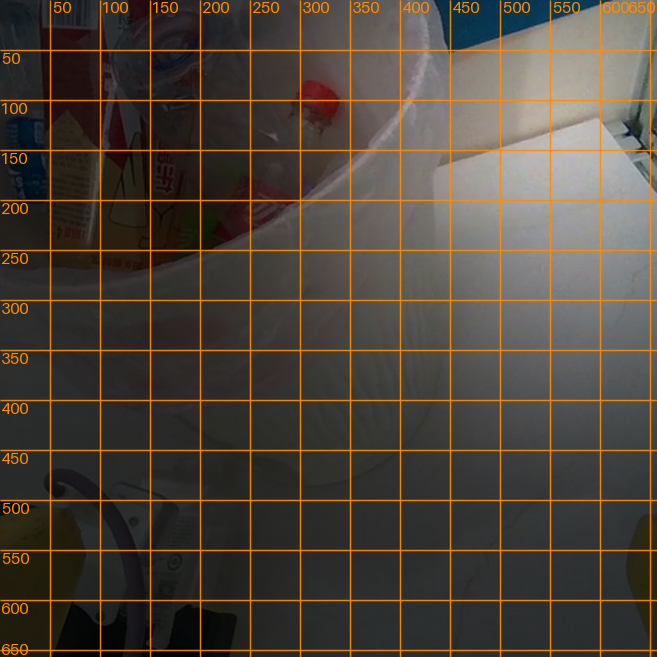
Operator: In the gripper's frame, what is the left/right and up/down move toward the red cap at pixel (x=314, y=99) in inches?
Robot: left: 1.1 and up: 1.9
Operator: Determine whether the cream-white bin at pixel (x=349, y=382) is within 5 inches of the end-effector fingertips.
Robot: No.
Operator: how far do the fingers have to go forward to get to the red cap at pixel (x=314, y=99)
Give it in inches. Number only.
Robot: 13.9
